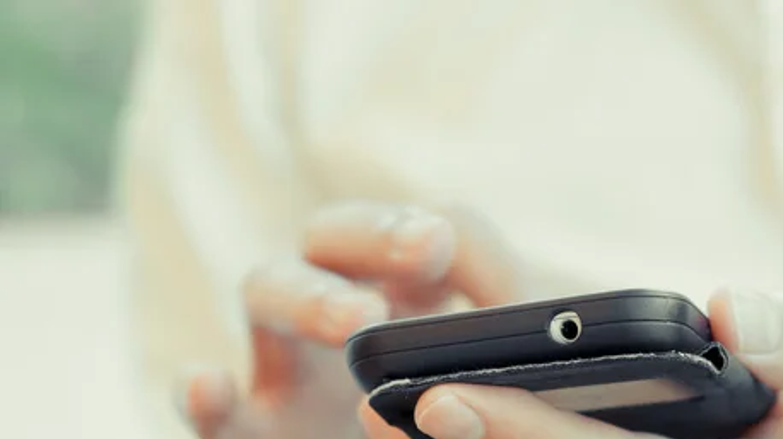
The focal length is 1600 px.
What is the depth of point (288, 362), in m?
0.385
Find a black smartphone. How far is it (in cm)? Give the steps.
Pixel: (568, 366)
Edges: (346, 352), (773, 393)
Size in the image = √((773 - 346)² + (393 - 352)²) = 429 px
True size ≈ 7.4 cm
Depth = focal length · true size / size in the image = 1600 · 7.4 / 429 = 27.6 cm
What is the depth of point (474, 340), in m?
0.271
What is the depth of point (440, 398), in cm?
27.6
